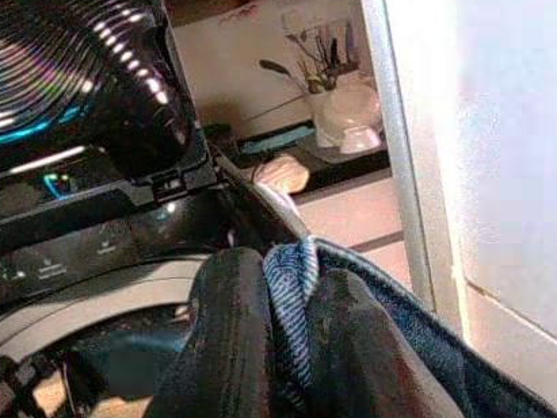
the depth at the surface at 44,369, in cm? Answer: 20.8 cm or so.
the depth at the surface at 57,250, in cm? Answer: 74.9 cm or so.
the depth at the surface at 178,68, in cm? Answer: 71.9 cm or so.
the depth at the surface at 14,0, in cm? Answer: 64.6 cm or so.
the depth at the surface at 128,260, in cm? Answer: 78.0 cm or so.
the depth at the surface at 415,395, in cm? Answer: 6.2 cm or so.
